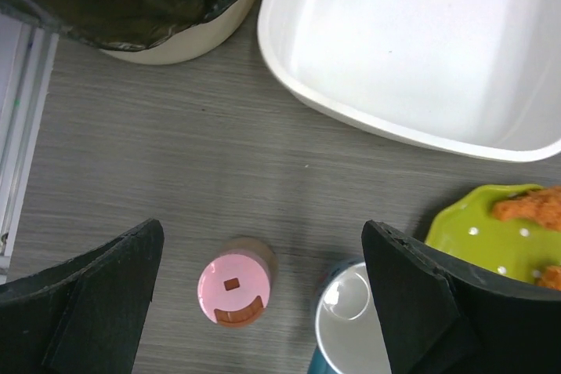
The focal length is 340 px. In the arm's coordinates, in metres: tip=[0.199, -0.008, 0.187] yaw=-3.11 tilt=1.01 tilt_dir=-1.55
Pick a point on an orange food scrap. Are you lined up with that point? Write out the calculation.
Orange food scrap: pixel (551, 205)
Going straight down, the gripper lands at: (266, 231)
Offset right in the image ≈ 0.245 m
Offset up in the image ≈ 0.021 m
Image right, in the arm's axes = (cos(yaw), sin(yaw)) = (cos(-3.11), sin(-3.11)) = (-1.000, -0.032)
Image up, in the arm's axes = (-sin(yaw), cos(yaw)) = (0.032, -1.000)
Move = offset right · image right + offset up · image up = 0.245 · (-1.000, -0.032) + 0.021 · (0.032, -1.000) = (-0.244, -0.029) m
New position = tip + move = (0.199, -0.008) + (-0.244, -0.029) = (-0.045, -0.037) m
Distance to move = √((-0.244)² + (-0.029)²) = 0.246 m
Lined up (within 0.02 m)? 0.246 ≥ 0.02, so no
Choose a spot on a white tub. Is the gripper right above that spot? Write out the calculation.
White tub: pixel (460, 75)
Going straight down, the gripper lands at: (266, 231)
Offset right in the image ≈ 0.199 m
Offset up in the image ≈ 0.159 m
Image right, in the arm's axes = (cos(yaw), sin(yaw)) = (cos(-3.11), sin(-3.11)) = (-1.000, -0.032)
Image up, in the arm's axes = (-sin(yaw), cos(yaw)) = (0.032, -1.000)
Move = offset right · image right + offset up · image up = 0.199 · (-1.000, -0.032) + 0.159 · (0.032, -1.000) = (-0.194, -0.165) m
New position = tip + move = (0.199, -0.008) + (-0.194, -0.165) = (0.005, -0.173) m
Distance to move = √((-0.194)² + (-0.165)²) = 0.255 m
Lined up (within 0.02 m)? 0.255 ≥ 0.02, so no
